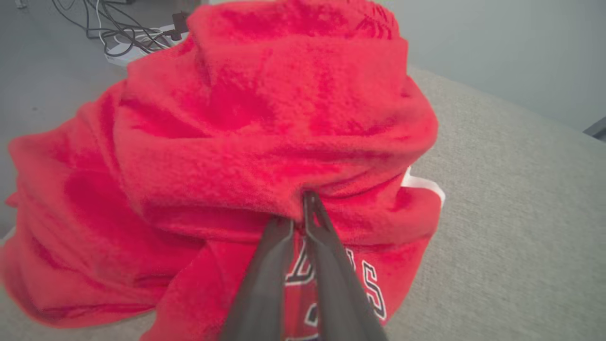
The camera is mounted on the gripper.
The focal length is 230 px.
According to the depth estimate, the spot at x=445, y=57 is 45.6 centimetres from the camera.
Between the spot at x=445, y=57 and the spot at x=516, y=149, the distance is 33.8 centimetres.
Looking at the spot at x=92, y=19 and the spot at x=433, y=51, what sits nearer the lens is the spot at x=433, y=51.
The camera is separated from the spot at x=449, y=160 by 18.9 centimetres.
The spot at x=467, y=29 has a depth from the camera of 41.5 centimetres.
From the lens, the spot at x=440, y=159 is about 18.8 centimetres away.
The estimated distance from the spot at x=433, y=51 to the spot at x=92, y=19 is 135.8 centimetres.
